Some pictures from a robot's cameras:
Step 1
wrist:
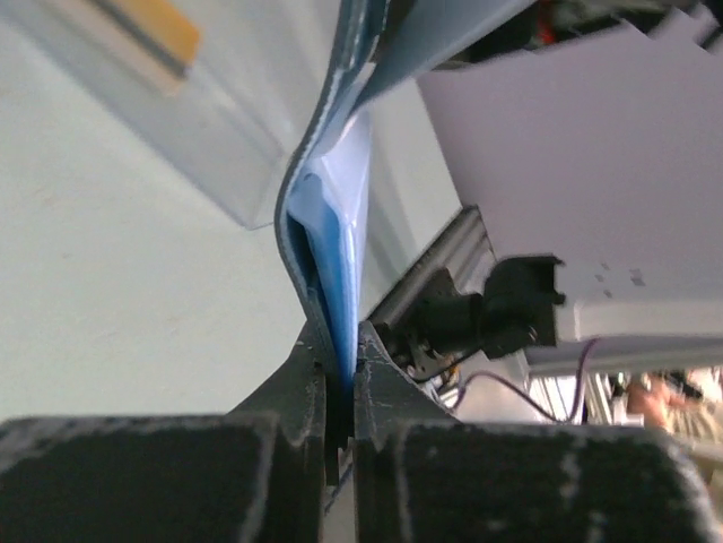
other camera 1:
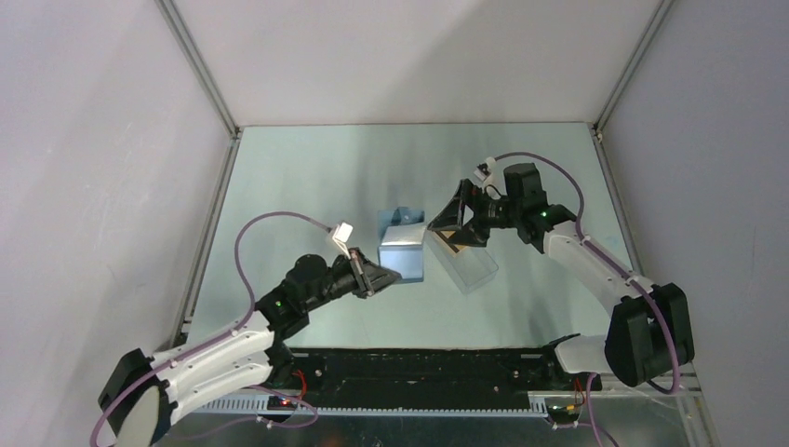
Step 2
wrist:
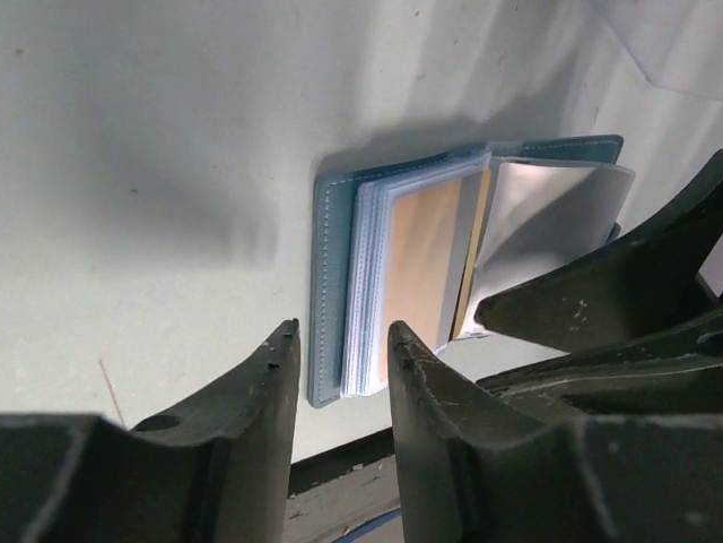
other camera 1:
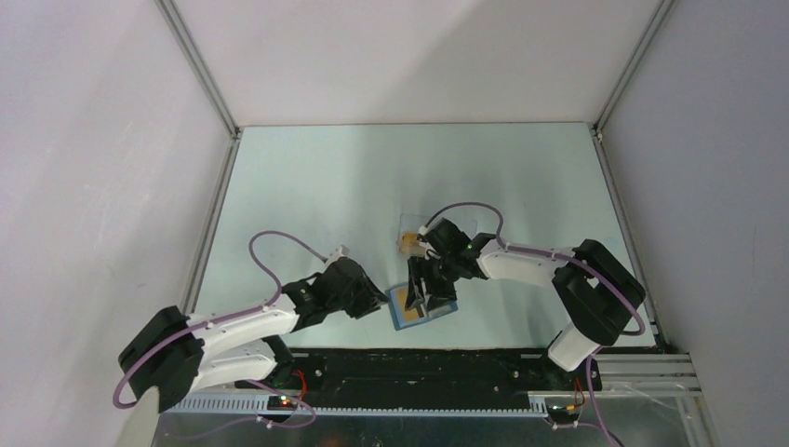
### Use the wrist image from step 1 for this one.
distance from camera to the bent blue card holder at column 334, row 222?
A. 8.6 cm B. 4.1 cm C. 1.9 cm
A.

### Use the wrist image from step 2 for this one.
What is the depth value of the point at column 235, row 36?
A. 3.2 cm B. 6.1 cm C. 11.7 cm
C.

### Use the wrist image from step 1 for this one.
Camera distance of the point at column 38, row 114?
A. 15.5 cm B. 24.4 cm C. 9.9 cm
B.

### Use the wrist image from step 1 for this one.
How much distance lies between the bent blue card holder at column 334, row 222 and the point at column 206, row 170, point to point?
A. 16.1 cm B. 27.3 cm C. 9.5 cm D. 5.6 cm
B.

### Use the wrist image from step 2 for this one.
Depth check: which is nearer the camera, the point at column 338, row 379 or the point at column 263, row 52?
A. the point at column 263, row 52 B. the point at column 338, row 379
A.

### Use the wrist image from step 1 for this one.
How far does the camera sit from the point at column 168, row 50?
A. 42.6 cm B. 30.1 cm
B.

